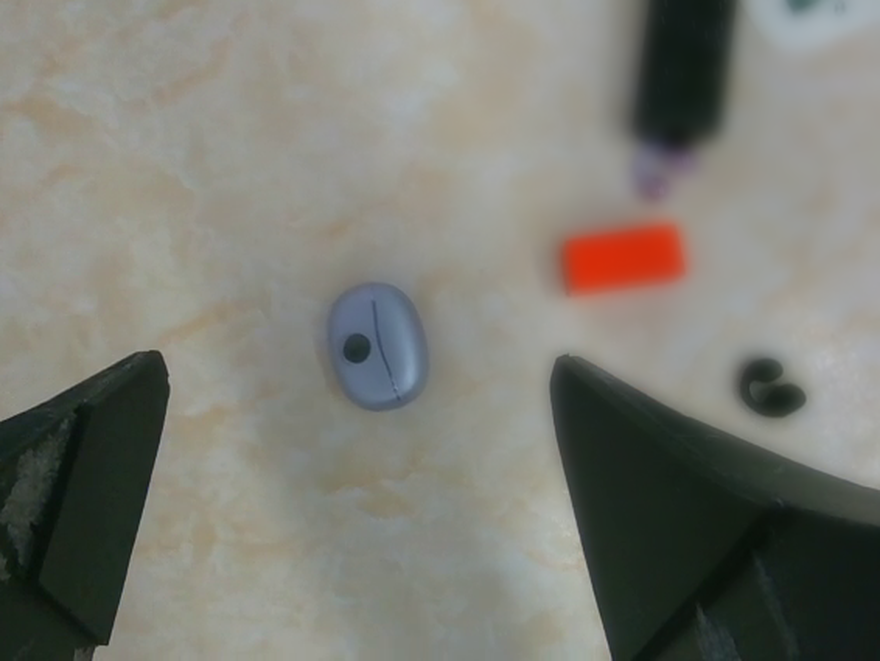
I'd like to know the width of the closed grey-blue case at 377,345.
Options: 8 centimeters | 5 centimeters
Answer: 5 centimeters
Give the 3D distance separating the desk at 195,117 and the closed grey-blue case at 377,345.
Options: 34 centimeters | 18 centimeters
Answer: 18 centimeters
